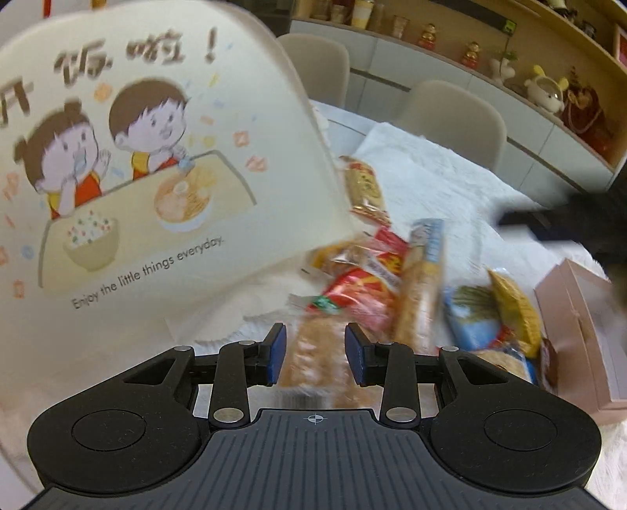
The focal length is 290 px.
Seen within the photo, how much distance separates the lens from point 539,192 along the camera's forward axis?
1029mm

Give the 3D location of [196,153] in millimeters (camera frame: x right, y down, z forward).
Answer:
(-79, -71, 180)

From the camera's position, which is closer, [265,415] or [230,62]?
[265,415]

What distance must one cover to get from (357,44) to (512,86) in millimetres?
754

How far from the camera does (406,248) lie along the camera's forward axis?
0.928 ft

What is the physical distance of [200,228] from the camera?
0.192m

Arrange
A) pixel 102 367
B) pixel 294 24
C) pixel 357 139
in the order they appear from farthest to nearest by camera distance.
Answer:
pixel 294 24
pixel 357 139
pixel 102 367

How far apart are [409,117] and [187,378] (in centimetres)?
102.5

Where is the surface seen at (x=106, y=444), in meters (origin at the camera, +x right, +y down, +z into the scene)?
(-0.045, 0.041, 0.042)

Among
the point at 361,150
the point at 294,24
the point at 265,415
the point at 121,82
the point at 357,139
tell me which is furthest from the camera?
the point at 294,24

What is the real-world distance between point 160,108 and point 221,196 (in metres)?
0.078

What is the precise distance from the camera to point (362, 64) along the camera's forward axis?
3.466 feet

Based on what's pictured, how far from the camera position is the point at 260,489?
1.57 inches

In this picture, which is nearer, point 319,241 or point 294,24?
point 319,241

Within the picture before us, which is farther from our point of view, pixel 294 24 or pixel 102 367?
pixel 294 24

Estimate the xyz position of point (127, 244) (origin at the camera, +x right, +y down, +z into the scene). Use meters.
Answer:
(-0.120, -0.009, 0.162)

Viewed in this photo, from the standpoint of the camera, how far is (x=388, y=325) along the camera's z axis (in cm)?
22.2

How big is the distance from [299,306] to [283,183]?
0.098 meters

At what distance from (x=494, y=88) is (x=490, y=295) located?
43.41 inches

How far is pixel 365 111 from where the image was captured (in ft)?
3.885

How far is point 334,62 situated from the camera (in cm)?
101.5

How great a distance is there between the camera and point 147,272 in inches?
6.83

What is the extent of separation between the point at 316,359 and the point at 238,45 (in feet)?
0.777
